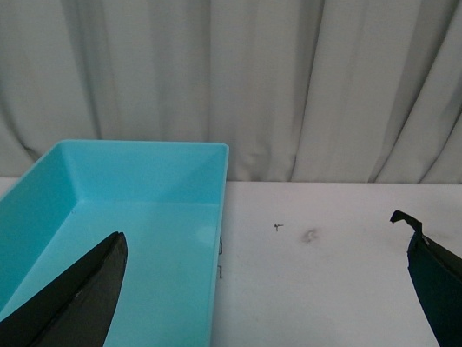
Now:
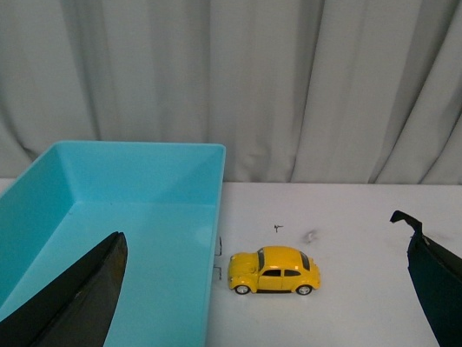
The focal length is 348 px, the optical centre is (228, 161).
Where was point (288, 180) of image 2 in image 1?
[289, 179]
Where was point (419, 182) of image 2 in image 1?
[419, 181]
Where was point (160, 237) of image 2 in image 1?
[161, 236]
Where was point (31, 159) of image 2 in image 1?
[33, 158]
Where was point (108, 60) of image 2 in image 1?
[110, 60]
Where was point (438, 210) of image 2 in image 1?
[438, 209]
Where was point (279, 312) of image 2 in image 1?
[279, 311]
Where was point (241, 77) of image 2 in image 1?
[242, 77]
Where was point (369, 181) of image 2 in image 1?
[369, 180]
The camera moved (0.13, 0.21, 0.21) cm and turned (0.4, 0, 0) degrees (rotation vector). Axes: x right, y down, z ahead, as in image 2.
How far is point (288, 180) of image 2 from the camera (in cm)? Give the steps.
Same point in image 1: (289, 179)
Lens distortion: small
With the camera's turn undone = (289, 179) rotated by (-0.4, 0, 0) degrees = (289, 181)
Parallax in x = 289 − 288 = 1 px, too small to triangulate
Estimated depth ≈ 57.7 cm
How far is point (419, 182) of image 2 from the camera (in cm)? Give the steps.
Same point in image 1: (419, 181)
Lens distortion: small
With the camera's turn undone = (419, 181) rotated by (-0.4, 0, 0) degrees = (419, 183)
Parallax in y = 183 − 182 = 1 px, too small to triangulate
Estimated depth ≈ 58.4 cm
